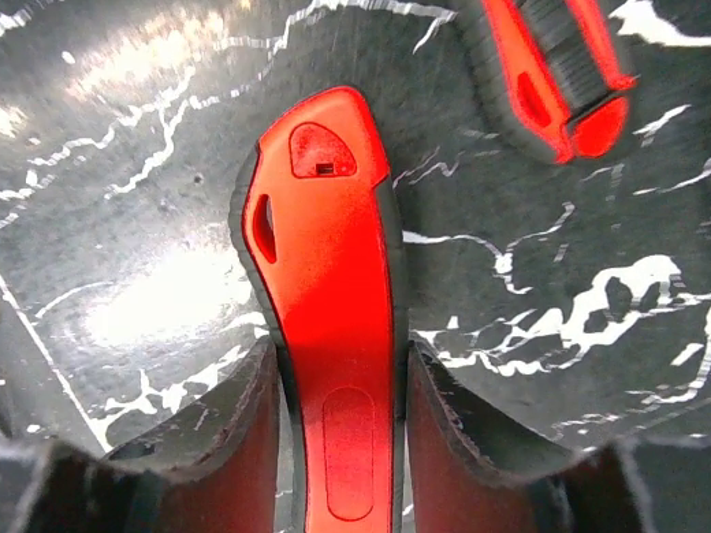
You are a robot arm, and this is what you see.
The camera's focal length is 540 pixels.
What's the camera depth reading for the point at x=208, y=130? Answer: roughly 15.9 centimetres
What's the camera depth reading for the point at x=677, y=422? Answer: roughly 19.5 centimetres
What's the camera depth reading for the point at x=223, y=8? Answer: roughly 15.2 centimetres
